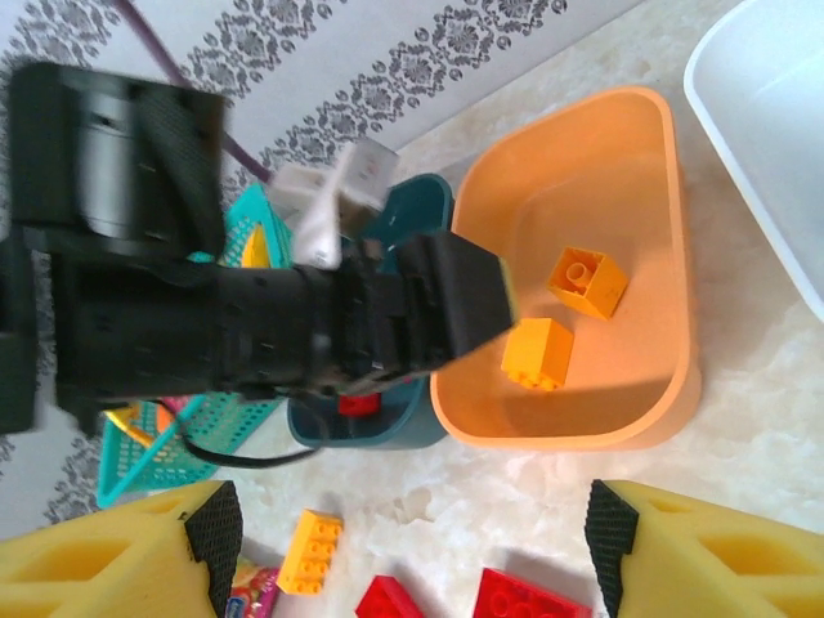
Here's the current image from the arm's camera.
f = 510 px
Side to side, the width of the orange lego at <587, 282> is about 46 mm.
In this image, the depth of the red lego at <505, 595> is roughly 298 mm.
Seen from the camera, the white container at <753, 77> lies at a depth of 318 mm.
